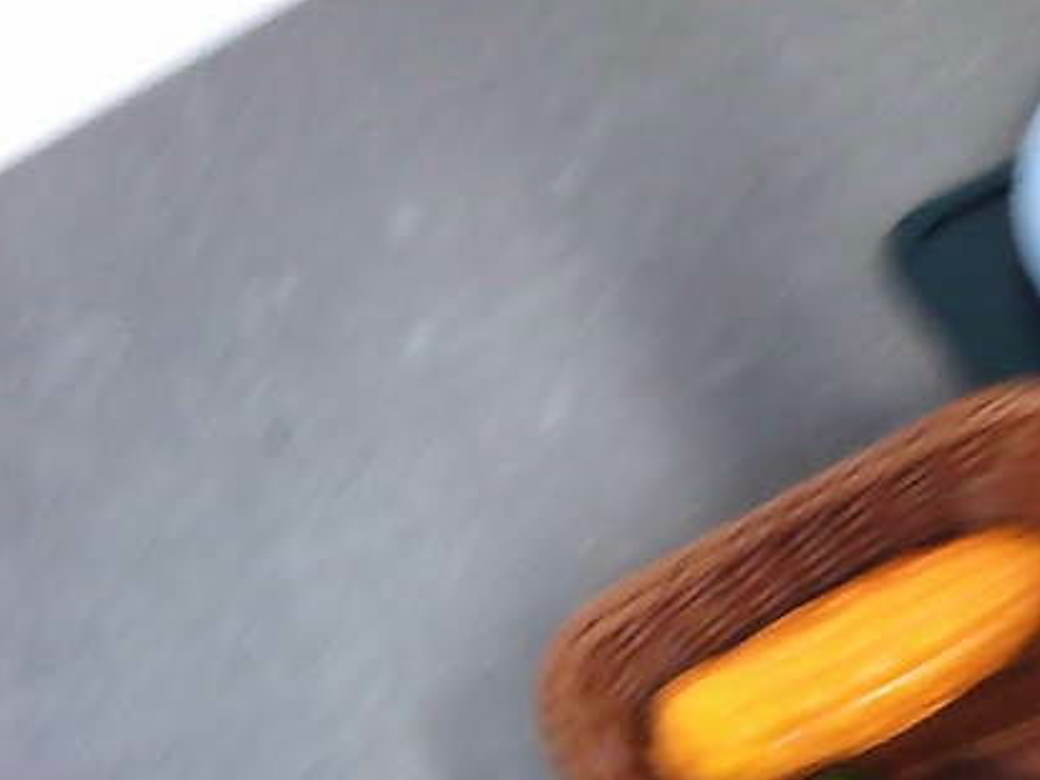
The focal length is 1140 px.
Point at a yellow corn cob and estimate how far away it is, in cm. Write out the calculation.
Pixel: (872, 657)
Endpoints: (829, 592), (901, 730)
Span in the image = √((901 - 829)² + (730 - 592)²) = 156 px
Actual span ≈ 4.6 cm
Distance = focal length · actual span / span in the image = 1140 · 4.6 / 156 = 33.6 cm
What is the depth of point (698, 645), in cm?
37.3
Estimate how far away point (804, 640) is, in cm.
33.9
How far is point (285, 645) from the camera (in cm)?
46.7
